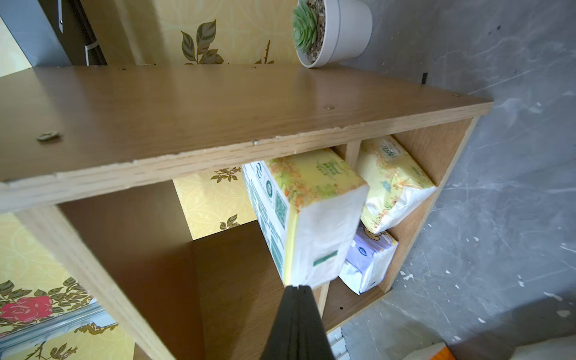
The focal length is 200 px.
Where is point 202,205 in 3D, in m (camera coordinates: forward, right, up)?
(0.669, -0.303, -0.074)

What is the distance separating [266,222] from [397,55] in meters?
0.273

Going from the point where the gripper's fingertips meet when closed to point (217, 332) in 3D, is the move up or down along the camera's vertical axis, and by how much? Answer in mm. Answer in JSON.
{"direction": "down", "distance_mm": 162}

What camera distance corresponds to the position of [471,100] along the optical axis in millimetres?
195

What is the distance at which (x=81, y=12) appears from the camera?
29.6 cm

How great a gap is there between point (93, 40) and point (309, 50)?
32.5 centimetres

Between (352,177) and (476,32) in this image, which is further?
(476,32)

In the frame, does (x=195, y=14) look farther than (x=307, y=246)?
Yes

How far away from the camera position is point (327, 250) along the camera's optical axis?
0.129 meters

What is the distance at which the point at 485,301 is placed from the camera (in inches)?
9.31

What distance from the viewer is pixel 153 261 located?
0.166m

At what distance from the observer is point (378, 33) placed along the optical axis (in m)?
0.290

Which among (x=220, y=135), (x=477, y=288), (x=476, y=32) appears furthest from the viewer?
(x=477, y=288)

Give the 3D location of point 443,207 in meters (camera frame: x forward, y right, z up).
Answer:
(0.259, 0.190, -0.031)

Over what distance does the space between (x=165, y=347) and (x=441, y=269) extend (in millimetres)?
323

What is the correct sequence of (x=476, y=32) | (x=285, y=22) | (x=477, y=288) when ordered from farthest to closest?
(x=285, y=22)
(x=477, y=288)
(x=476, y=32)

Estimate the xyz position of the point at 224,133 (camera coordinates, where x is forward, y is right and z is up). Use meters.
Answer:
(0.105, -0.036, 0.023)

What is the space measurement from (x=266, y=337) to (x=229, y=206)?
47.9 centimetres

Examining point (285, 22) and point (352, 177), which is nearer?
point (352, 177)

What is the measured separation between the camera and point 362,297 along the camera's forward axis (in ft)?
1.161

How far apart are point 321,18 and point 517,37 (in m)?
0.204

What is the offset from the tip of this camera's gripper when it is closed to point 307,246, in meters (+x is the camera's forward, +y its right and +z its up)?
(0.022, 0.007, 0.015)

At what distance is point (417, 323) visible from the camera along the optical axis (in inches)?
13.01

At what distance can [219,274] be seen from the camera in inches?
14.71

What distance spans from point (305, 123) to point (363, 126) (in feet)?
0.123

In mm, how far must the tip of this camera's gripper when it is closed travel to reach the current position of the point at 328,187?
52

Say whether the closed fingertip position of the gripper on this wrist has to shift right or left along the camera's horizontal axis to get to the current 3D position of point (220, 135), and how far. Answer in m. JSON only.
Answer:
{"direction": "left", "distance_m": 0.038}
